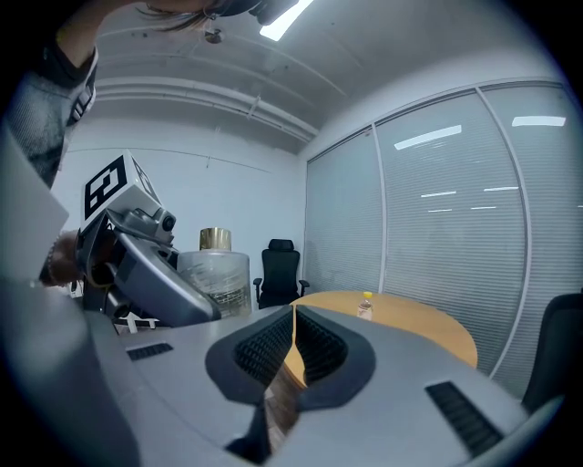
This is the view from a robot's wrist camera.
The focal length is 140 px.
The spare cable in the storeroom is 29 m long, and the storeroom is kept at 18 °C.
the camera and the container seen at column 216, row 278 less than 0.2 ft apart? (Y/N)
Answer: N
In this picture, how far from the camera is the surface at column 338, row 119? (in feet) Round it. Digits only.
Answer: 5
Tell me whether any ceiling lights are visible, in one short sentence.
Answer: Yes, a bright light is visible on the ceiling.
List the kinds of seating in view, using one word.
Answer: Chairs
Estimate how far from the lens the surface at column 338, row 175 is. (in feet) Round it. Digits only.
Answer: 5
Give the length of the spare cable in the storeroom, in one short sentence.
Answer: The spare cable is 29 m long.
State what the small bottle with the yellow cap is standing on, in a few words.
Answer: On the light wooden table
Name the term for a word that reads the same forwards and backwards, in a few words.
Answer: A palindrome
